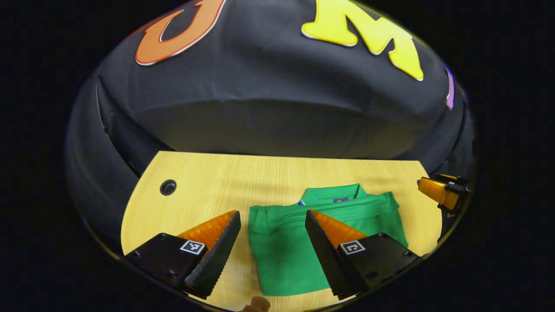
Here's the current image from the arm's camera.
Q1. Which object has the greater depth, the wooden table located at (208, 190) or the green polo shirt located at (295, 251)?
A1. wooden table

Q2. How far does pixel (259, 161) lie from the point of view of this shot? I need it in millimetres.
A2. 363

Q3. Which lies at the greater depth: pixel (190, 93) or pixel (216, 66)?
A3. pixel (190, 93)

Q4. How far does pixel (289, 257) lie from the point of view of this shot? I need it in millimetres.
A4. 179

Q5. Depth to pixel (269, 213), please. I need it in millimetres.
A5. 242

Q6. How far away from the viewer does pixel (371, 84) sit? I need it in millimetres.
A6. 176

Q7. Tell me the distance from the viewpoint to pixel (240, 168). I need it in millimetres.
A7. 344

Q8. For the log: distance between the wooden table located at (208, 190) and pixel (190, 93)? I need it in millimetres.
A8. 246

